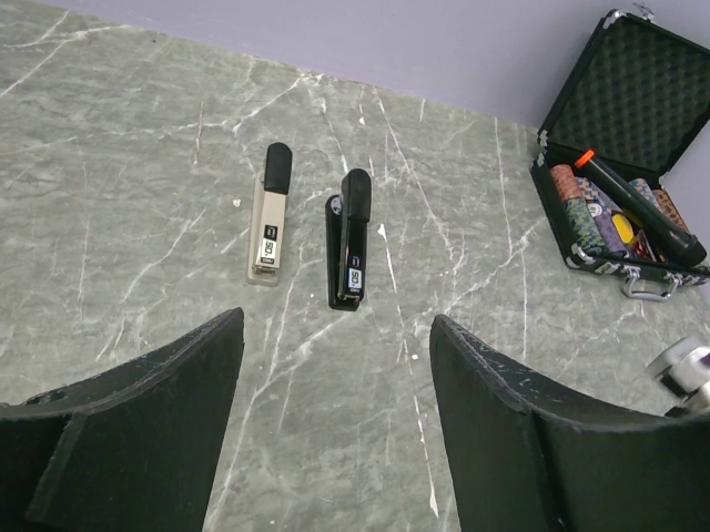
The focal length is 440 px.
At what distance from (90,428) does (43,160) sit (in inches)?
18.54

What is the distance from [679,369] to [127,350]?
42.4 centimetres

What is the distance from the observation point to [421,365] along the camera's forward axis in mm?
464

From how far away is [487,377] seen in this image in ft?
0.298

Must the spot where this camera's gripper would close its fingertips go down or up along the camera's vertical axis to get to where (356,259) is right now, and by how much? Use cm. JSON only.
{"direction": "up", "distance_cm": 2.7}

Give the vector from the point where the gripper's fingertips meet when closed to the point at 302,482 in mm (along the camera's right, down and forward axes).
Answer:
(-37, 163, 215)

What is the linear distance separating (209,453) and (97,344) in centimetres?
30.1

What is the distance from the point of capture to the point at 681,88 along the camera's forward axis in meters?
0.705

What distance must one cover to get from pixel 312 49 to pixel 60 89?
0.330 meters

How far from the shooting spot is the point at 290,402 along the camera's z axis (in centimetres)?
39.4

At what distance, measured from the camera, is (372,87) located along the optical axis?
686 mm

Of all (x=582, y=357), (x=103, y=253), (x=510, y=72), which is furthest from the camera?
(x=510, y=72)

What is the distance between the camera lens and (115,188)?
43.8 centimetres

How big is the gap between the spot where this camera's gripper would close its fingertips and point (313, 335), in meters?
0.293

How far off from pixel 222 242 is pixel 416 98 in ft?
1.445

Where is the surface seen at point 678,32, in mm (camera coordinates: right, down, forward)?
(508, -370, 673)

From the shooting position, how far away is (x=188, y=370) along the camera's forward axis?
0.098 m

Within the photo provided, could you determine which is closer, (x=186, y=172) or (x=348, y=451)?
(x=348, y=451)

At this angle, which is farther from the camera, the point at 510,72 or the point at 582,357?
the point at 510,72

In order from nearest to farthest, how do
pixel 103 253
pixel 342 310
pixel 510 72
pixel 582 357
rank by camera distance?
pixel 103 253 → pixel 342 310 → pixel 582 357 → pixel 510 72

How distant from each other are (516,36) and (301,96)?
1.120ft

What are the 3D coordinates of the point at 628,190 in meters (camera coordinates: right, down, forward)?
(0.435, -0.125, 0.681)

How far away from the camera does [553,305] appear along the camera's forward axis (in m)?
0.585

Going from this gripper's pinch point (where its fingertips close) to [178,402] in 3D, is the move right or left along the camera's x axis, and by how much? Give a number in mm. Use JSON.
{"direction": "left", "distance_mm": 32}

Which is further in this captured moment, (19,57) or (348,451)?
(19,57)

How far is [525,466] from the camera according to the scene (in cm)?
6.9

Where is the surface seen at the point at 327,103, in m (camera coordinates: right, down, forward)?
(-0.037, -0.239, 0.626)
